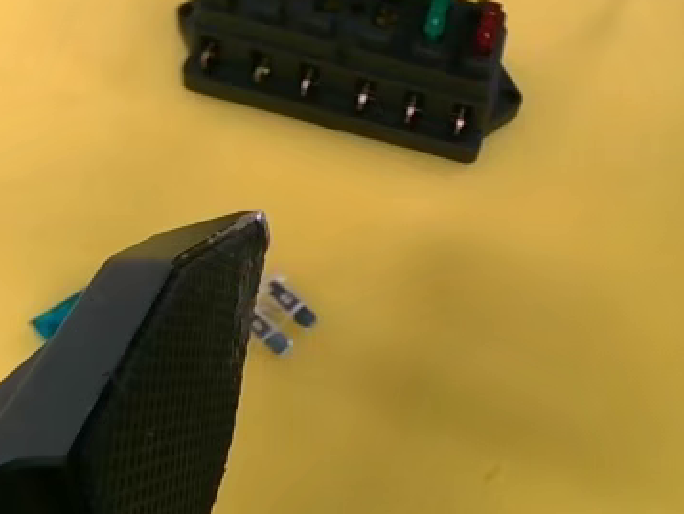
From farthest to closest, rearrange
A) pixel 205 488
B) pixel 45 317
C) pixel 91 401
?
pixel 45 317 → pixel 205 488 → pixel 91 401

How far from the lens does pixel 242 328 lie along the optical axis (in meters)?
0.098

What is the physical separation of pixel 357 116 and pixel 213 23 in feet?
0.160

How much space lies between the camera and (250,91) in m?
0.222

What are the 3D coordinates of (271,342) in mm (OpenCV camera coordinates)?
(-17, 20, 195)

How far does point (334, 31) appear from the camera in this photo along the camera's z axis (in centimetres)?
21.3

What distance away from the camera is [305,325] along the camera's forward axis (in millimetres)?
198

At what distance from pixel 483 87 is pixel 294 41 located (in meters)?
0.056

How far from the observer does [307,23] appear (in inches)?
8.36

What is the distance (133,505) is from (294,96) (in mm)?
166

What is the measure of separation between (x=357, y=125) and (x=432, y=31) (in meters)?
0.036

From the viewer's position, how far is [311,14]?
21.3cm

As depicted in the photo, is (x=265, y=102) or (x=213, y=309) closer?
(x=213, y=309)

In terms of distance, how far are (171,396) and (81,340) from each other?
0.010 meters

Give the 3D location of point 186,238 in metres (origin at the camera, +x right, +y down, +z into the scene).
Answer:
(-0.018, -0.002, 0.090)

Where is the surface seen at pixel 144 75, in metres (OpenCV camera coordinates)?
(-0.062, -0.058, 0.240)

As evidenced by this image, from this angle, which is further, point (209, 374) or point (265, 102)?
point (265, 102)

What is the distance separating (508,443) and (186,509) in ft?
0.402

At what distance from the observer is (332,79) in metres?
0.219

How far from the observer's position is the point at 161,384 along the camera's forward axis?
0.073 m

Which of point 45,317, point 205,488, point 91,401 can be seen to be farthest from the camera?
point 45,317

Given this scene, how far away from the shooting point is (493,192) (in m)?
0.224

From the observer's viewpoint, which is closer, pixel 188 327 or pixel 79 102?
pixel 188 327
